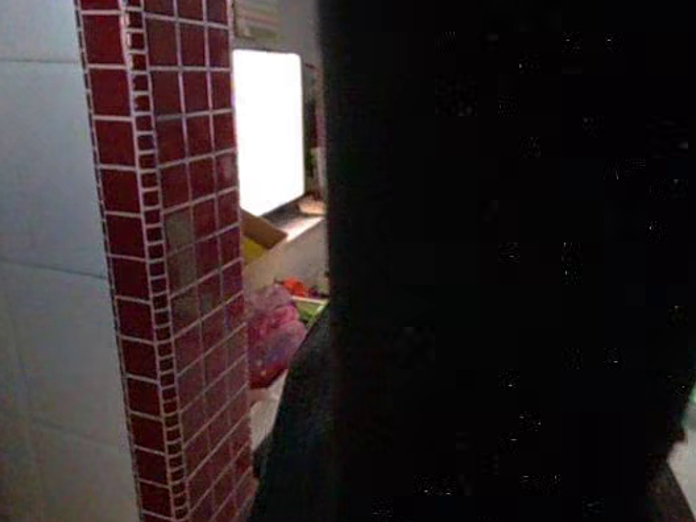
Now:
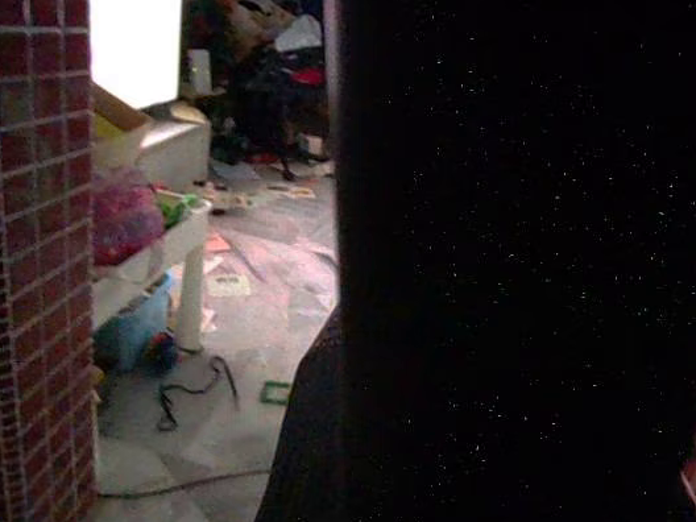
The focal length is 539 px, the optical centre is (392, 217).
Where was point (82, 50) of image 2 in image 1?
[233, 205]
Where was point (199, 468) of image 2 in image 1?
out of view
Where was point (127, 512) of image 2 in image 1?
out of view
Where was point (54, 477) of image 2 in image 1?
out of view
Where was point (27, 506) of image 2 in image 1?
out of view
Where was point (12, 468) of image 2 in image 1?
out of view
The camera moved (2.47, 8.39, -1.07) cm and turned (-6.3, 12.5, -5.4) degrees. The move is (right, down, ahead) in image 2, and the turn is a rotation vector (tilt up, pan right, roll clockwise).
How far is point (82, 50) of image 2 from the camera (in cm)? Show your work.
Match in image 1: (233, 205)
Lens distortion: small
Without the rotation = (233, 205) rotated by (6.3, -12.5, 5.4) degrees = (97, 119)
Shift in y = 119 − 50 = 69 px
Pixels from centre = 119 − 217 = -98 px
Depth = (focal length × move down − pixels from centre × move ahead) / shift = (539 × 8.39 − (-98) × (-1.07)) / 69 = (4522.21 − 104.86) / 69 = 4417.35 / 69 = 64.0 cm
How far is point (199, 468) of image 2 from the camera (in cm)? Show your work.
Match in image 1: out of view, so can't triangulate
Estimated depth ≈ 105.7 cm
